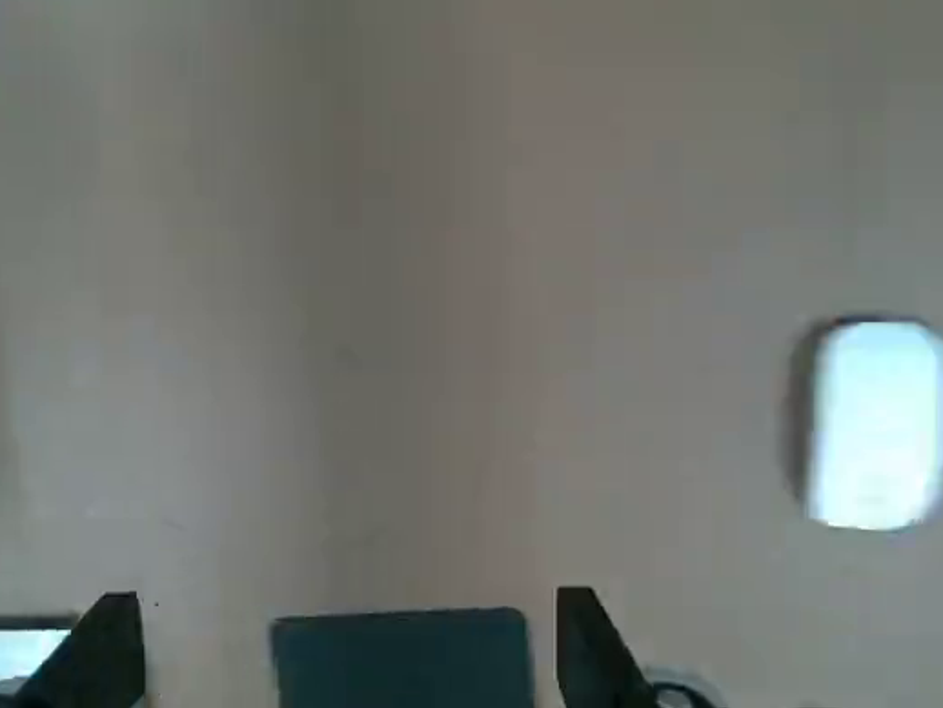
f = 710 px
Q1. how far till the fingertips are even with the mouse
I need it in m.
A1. 0.208 m

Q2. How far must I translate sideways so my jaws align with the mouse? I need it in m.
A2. 0.257 m right

